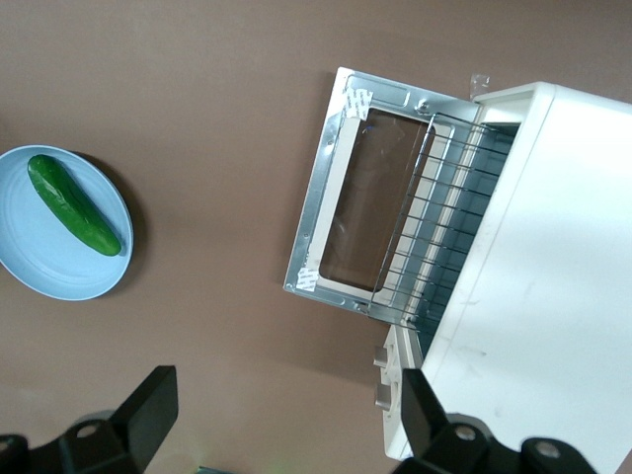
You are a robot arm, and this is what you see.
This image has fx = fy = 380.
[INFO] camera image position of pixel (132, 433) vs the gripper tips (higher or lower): Lower
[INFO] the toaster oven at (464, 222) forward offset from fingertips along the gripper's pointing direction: 30 cm
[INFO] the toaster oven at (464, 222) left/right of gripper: Right
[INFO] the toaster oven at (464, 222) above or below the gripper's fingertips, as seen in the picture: Above
